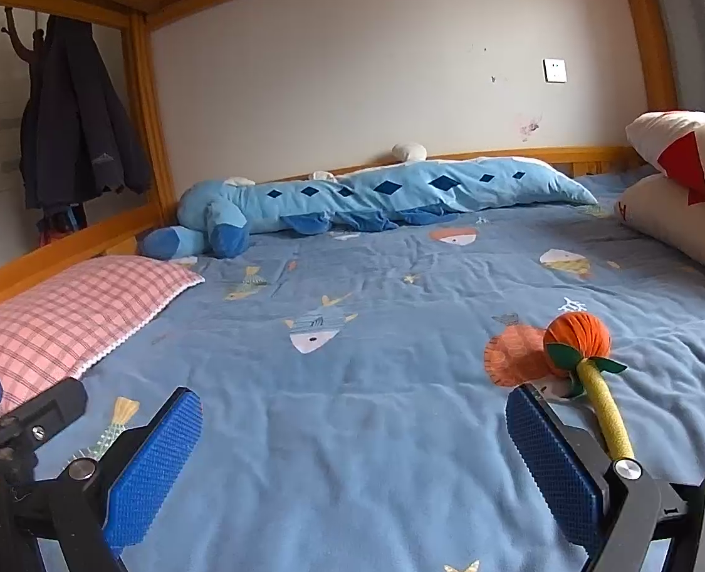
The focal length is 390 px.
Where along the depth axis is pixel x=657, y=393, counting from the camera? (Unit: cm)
From where the picture was taken, pixel x=657, y=393 is about 30.9 cm away.
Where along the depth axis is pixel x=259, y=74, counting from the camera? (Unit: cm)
From where the picture was taken, pixel x=259, y=74 is about 122.8 cm away.
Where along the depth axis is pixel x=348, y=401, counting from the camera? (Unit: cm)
From where the picture was taken, pixel x=348, y=401 is about 42.8 cm away.
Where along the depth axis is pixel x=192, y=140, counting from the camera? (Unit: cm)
From where the picture was taken, pixel x=192, y=140 is about 132.8 cm away.
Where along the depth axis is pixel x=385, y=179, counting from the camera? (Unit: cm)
From where the picture was taken, pixel x=385, y=179 is about 115.3 cm away.
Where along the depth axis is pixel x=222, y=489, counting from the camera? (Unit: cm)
From where the picture was taken, pixel x=222, y=489 is about 31.7 cm away.
